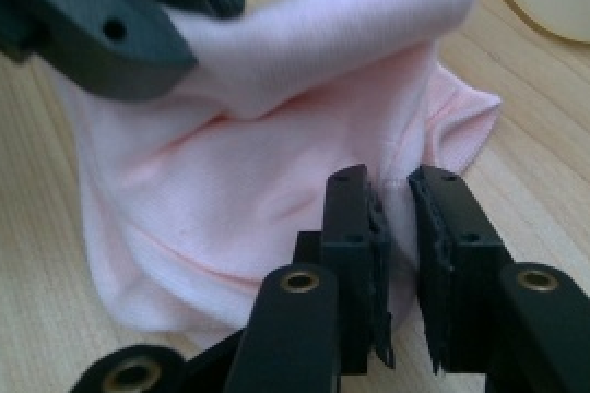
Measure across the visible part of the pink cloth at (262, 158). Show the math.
Real span ≈ 10.9 cm
Opposite edges: (82, 196), (495, 110)
Apparent span = √((495 - 82)² + (196 - 110)²) = 422 px
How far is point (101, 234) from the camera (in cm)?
10.5
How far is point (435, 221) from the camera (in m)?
0.073
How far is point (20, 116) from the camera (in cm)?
12.9
